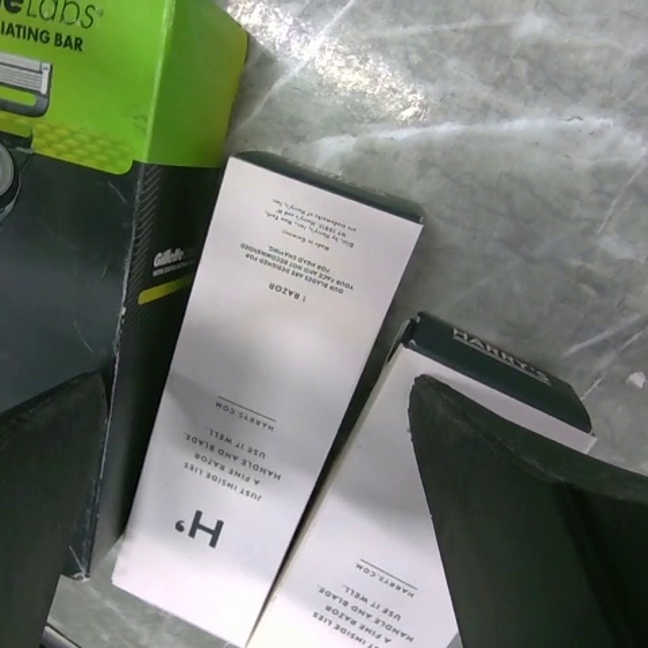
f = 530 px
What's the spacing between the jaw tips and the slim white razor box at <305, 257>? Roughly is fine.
roughly 0.04 metres
